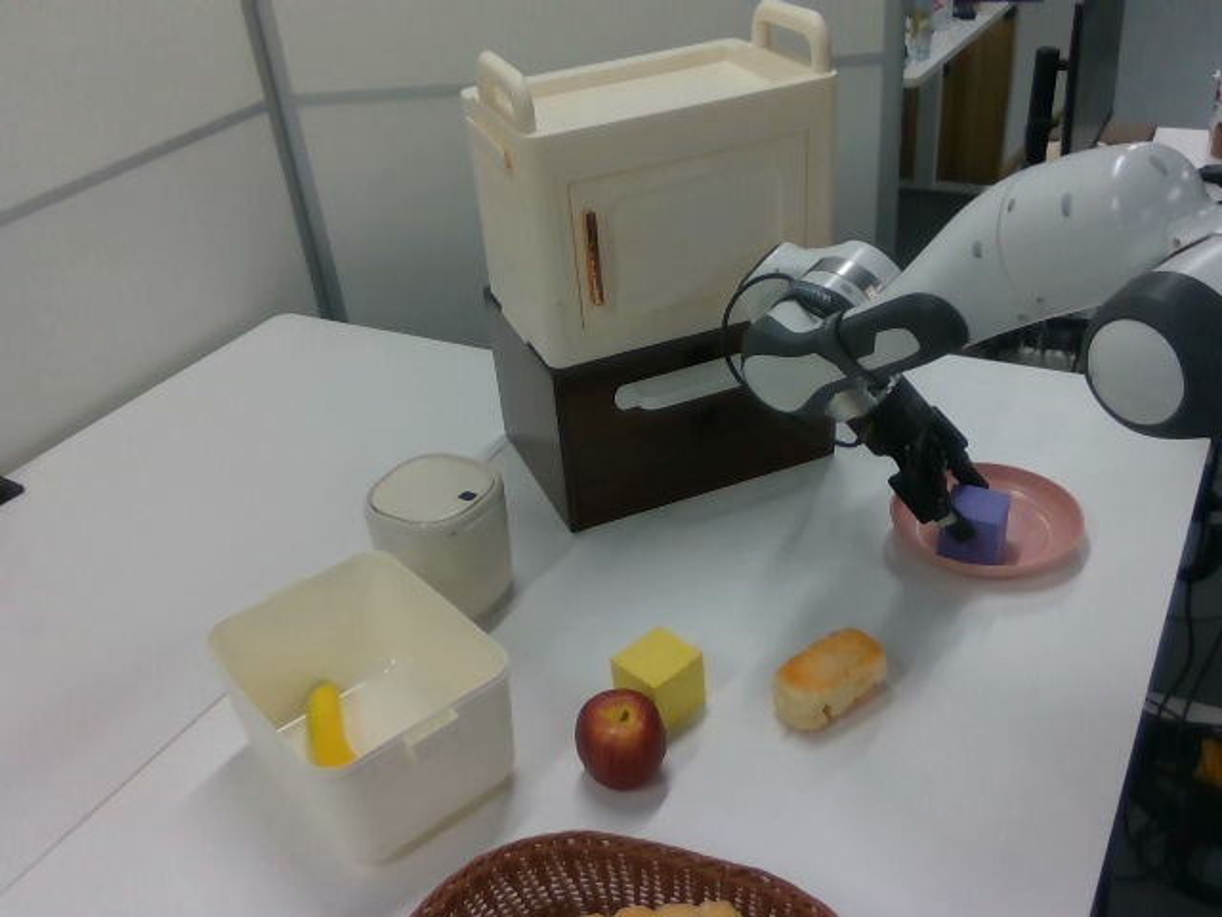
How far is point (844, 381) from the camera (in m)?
0.983
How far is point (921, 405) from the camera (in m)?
1.168
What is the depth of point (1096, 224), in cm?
75.7
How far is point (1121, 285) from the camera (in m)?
0.780
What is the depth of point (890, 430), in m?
1.158
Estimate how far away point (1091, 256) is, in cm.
77.0
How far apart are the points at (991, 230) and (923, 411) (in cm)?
35.4
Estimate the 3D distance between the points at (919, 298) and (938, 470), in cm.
33.2
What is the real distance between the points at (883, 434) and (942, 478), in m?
0.075
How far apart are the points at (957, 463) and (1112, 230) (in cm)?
51.1
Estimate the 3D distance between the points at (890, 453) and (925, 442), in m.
0.048
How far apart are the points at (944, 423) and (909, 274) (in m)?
0.379
